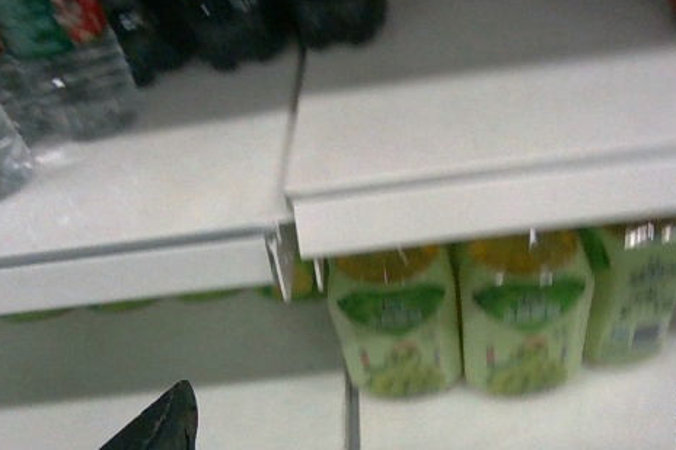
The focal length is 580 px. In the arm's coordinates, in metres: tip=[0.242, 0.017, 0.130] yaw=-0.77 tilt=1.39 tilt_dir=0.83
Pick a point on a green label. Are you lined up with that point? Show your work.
Green label: at (47, 12)
Spot straight below the gripper: below the image
Gap right in the image ≈ -0.213 m
Gap up in the image ≈ 0.285 m
Image right, in the arm's axes = (cos(yaw), sin(yaw)) = (cos(-0.77), sin(-0.77)) = (0.718, -0.696)
Image up, in the arm's axes = (-sin(yaw), cos(yaw)) = (0.696, 0.718)
Move = gap right · image right + gap up · image up = -0.213 · (0.718, -0.696) + 0.285 · (0.696, 0.718) = (0.045, 0.353) m
Goal = tip + move = (0.242, 0.017) + (0.045, 0.353) = (0.287, 0.370) m
Distance to move = √(0.045² + 0.353²) = 0.356 m
Lined up (within 0.02 m)? 0.356 ≥ 0.02, so no
